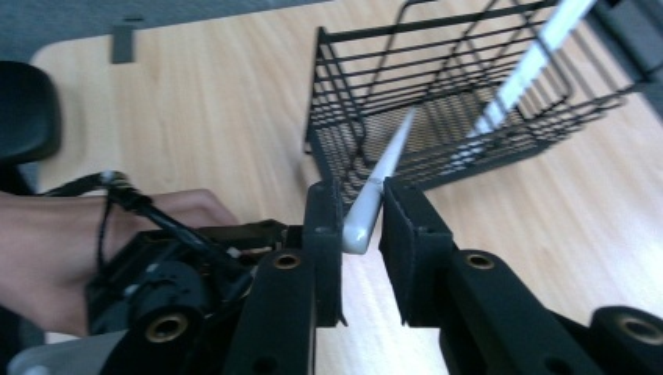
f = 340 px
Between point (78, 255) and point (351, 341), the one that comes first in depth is point (78, 255).
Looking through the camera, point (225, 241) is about 18.6 cm away.
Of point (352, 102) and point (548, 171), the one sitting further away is point (548, 171).
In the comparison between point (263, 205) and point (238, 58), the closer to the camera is point (263, 205).
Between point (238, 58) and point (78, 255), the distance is 23.9 cm.
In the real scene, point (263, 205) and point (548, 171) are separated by 27.2 cm, point to point.
